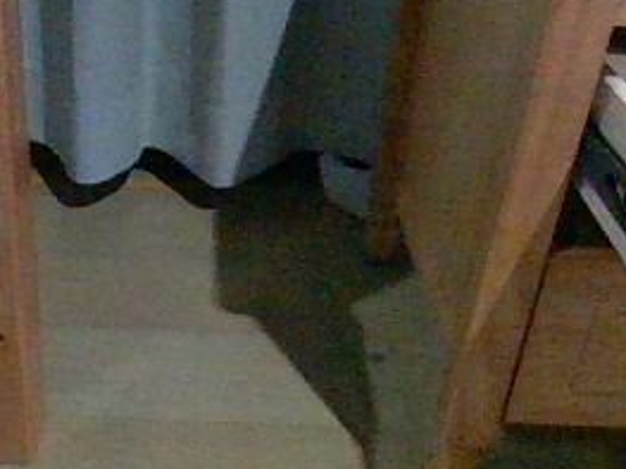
Determine whether the nightstand seen at <529, 70> or the spot at <17, 365> is closer to the camera. Answer in JSON.
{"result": "nightstand seen at <529, 70>"}
Quick one: depth of the spot at <296, 255>? In centimeters, please. A rough figure will do. Answer in JSON.
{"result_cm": 104}
What depth does the camera see the spot at <229, 144> at? In centimeters, please. A rough figure will do. Answer in JSON.
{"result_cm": 104}
I'd like the distance from the camera to the spot at <248, 282>. In centimeters, please. A rough figure will do. Answer in JSON.
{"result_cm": 99}
depth from camera for the spot at <98, 374>
In centimeters, please. A rough figure will do. Answer in JSON.
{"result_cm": 82}
what is distance of the spot at <84, 322> to the camera
In centimeters, please. A rough figure will do. Answer in JSON.
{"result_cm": 89}
